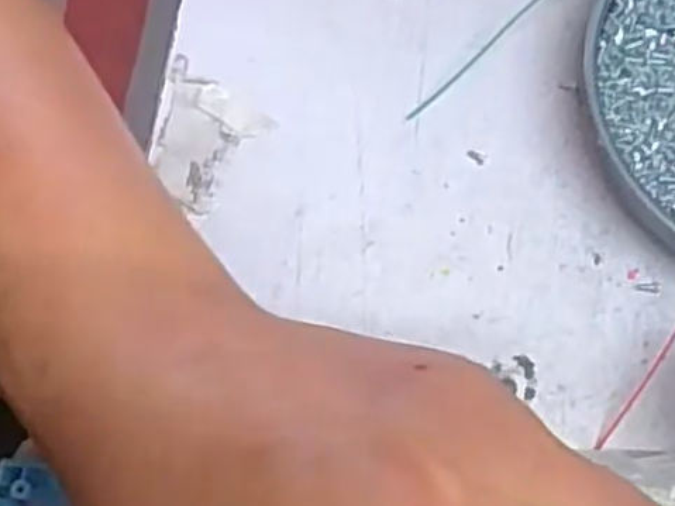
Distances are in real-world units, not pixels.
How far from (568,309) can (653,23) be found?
0.097 m

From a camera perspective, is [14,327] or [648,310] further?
[648,310]

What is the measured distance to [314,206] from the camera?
0.296 m

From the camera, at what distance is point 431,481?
155mm

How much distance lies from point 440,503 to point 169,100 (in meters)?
0.199

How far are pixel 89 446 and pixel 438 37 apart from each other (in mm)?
187

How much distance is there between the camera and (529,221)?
11.34 inches

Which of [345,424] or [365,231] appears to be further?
[365,231]

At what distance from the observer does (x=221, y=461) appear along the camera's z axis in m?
0.166

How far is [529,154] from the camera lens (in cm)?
29.5

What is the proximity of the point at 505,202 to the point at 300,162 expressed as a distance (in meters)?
0.068

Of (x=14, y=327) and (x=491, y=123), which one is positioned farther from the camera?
(x=491, y=123)

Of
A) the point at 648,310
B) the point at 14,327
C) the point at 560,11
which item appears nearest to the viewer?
the point at 14,327

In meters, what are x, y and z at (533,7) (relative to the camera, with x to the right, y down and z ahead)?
(0.068, -0.085, 0.310)

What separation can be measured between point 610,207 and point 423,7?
0.096 meters

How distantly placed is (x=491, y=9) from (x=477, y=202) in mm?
71

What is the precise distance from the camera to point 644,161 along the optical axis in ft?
0.917

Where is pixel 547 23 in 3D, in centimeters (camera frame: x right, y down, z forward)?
(7.2, -7.9, 30.7)

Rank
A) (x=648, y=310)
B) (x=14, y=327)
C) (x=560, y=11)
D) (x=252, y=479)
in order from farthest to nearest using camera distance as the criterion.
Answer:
(x=560, y=11) > (x=648, y=310) > (x=14, y=327) > (x=252, y=479)

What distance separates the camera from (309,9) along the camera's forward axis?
31.9 centimetres

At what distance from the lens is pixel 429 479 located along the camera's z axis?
0.155 meters

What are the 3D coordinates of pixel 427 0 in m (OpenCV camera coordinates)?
(0.032, -0.087, 0.316)

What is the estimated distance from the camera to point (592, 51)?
0.289 metres
